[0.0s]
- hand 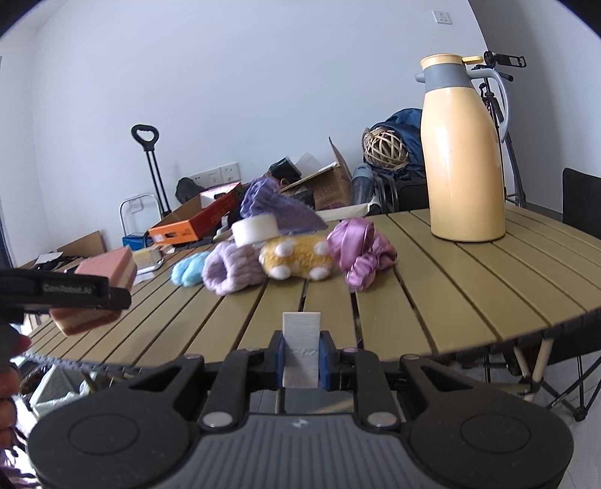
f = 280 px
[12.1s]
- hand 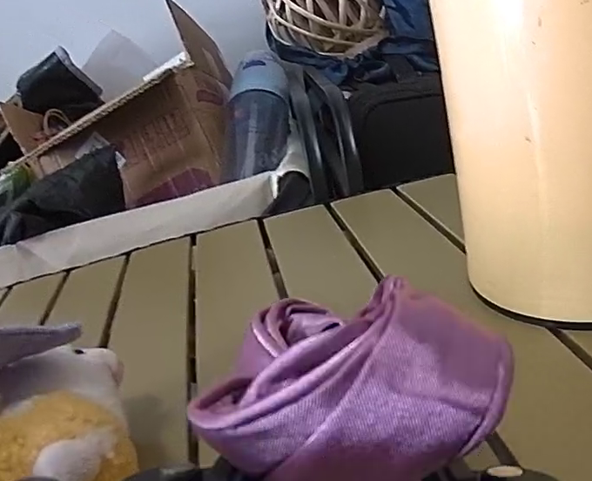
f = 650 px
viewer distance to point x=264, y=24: 106.2 centimeters
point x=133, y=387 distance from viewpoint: 34.0 centimeters
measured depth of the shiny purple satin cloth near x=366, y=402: 10.1 centimeters
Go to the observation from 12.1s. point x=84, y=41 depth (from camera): 103.4 centimeters
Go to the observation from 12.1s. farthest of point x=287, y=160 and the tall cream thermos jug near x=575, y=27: Point x=287, y=160
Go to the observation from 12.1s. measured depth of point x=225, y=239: 54.0 centimeters
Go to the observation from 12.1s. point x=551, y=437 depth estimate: 22.3 centimeters
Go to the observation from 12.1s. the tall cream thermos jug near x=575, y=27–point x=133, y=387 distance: 28.3 centimeters
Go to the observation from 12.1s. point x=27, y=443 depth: 20.8 centimeters
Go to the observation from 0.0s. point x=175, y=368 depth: 8.0 centimeters
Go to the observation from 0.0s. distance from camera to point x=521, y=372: 32.2 centimeters
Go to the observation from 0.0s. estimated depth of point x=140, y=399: 5.8 centimeters
